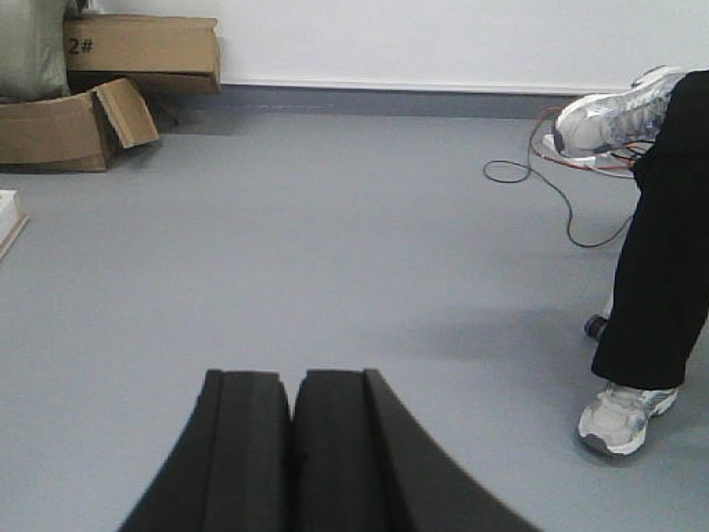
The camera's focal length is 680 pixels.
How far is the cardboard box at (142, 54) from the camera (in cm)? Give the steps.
Real size: about 25.2 cm
Endpoints: (141, 90), (144, 15)
Size in pixels = sqrt((144 - 141)^2 + (90 - 15)^2) = 75 px
Depth = focal length * real size / size in pixels = 680 * 25.2 / 75 = 228.5 cm
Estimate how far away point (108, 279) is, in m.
1.736
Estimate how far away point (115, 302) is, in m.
1.653
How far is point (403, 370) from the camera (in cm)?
146.7
